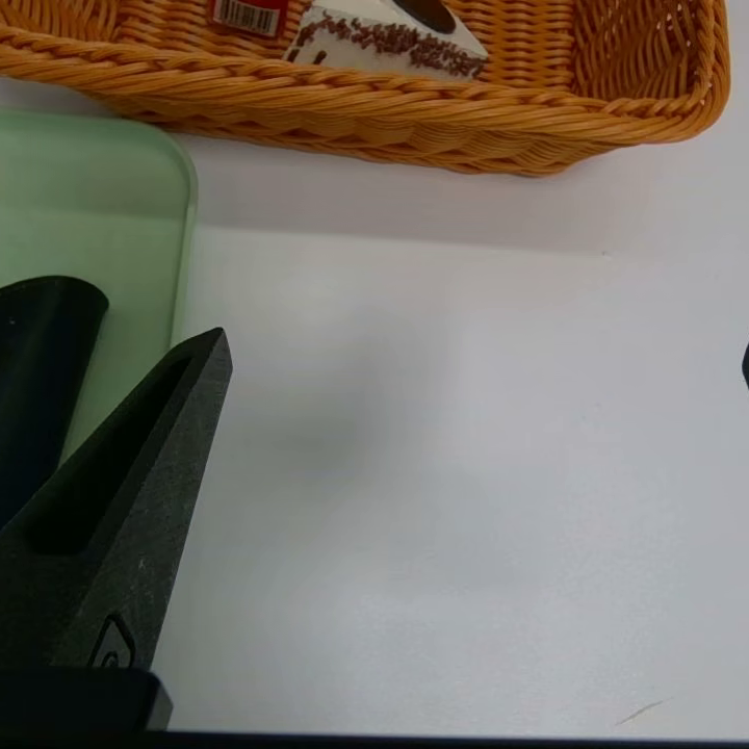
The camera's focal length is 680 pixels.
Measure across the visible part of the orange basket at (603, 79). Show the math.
Actual span: about 24.2 cm
Opposite edges: (72, 87), (728, 87)
Span in pixels = 728 - 72 = 656 px
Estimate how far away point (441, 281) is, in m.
0.320
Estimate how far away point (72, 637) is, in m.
0.066
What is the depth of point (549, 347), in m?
0.318
